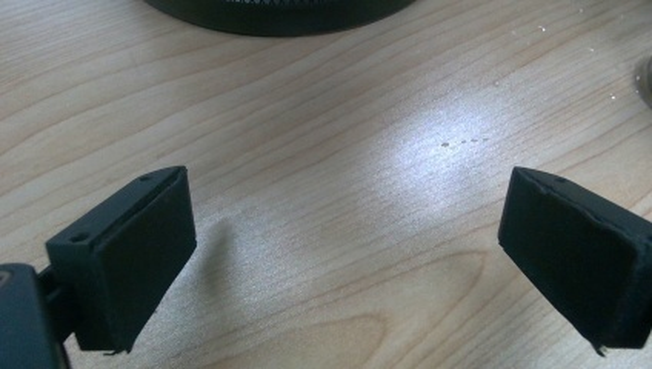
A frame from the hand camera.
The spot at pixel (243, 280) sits 10.4 centimetres from the camera.
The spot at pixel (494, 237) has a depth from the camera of 11.3 centimetres.
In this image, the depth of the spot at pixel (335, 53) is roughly 14.4 centimetres.
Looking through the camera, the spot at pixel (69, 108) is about 12.8 centimetres away.
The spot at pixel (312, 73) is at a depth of 13.9 centimetres.
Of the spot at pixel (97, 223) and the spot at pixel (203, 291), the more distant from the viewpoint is the spot at pixel (203, 291).
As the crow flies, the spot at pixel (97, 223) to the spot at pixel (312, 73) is 10.0 centimetres.
